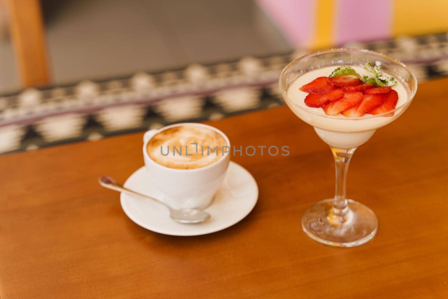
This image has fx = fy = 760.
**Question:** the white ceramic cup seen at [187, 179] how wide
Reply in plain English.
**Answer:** Measured across, the white ceramic cup seen at [187, 179] comes to 3.3 inches.

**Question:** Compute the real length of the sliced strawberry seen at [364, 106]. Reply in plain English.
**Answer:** The object referred to as the sliced strawberry seen at [364, 106] is roughly 1.5 inches long.

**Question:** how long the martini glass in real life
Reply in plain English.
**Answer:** The true length of the martini glass, not its pixel size, is 7.4 inches.

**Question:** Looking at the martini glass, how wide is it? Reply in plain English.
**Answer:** The real-world width of the martini glass is close to 4.1 inches.

